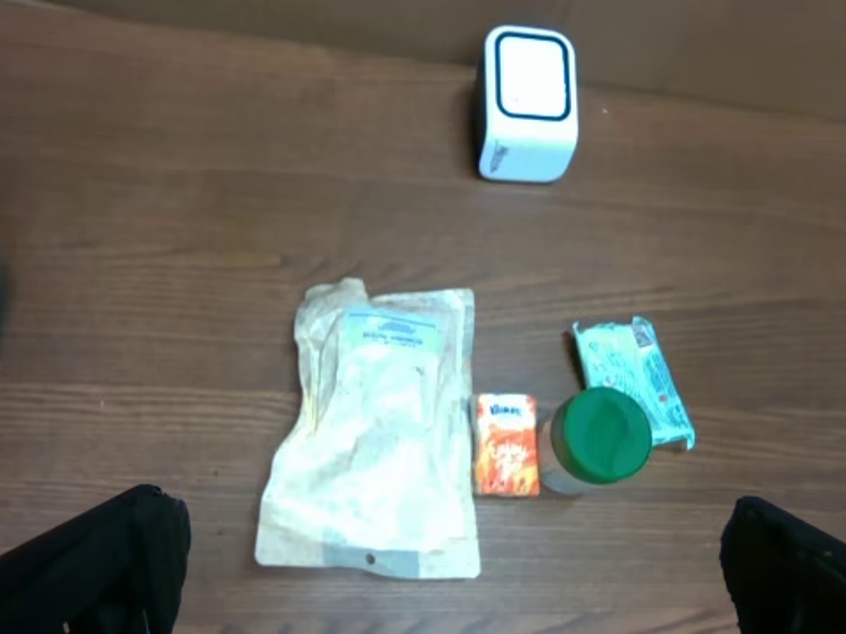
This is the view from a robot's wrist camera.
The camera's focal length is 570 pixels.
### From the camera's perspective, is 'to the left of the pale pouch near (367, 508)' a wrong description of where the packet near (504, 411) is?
Yes.

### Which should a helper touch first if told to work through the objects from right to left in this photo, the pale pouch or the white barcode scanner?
The white barcode scanner.

